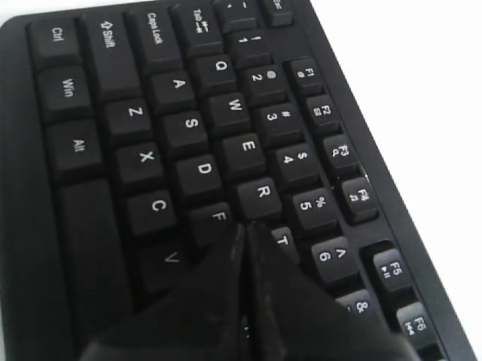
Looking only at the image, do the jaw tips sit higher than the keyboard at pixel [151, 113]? no
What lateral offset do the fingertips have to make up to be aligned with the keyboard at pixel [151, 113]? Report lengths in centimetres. 3.5 centimeters to the left
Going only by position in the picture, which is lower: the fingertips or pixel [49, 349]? pixel [49, 349]
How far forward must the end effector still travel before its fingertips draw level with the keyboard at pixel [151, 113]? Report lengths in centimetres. ~4.0 centimeters
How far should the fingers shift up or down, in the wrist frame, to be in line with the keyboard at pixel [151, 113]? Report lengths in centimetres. 4.2 centimeters up
